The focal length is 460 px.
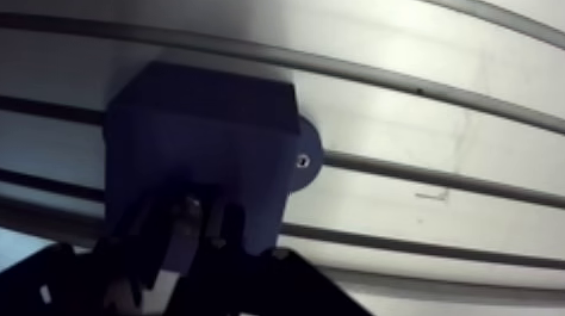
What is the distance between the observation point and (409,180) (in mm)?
256

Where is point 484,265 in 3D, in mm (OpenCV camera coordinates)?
(139, 73, 286)

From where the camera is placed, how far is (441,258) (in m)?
0.281

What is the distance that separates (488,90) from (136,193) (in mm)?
188

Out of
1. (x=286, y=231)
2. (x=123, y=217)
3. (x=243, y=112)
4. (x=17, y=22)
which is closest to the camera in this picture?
(x=123, y=217)

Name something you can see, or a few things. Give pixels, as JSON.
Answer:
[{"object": "screw", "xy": [302, 160]}]

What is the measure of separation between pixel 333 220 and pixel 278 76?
0.297 feet

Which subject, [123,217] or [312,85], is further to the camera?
[312,85]

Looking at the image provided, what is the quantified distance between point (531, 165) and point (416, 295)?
112mm

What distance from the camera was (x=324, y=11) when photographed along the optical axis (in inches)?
8.48

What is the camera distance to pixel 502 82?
231mm

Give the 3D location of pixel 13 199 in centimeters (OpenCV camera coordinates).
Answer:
(-17.4, 2.6, 25.9)

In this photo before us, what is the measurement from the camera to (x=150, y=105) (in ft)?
0.543

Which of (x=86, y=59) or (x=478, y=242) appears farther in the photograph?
(x=478, y=242)

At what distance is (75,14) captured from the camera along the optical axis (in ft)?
0.694

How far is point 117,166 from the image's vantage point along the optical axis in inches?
6.65

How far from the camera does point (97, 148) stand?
0.798ft

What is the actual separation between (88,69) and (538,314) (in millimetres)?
347
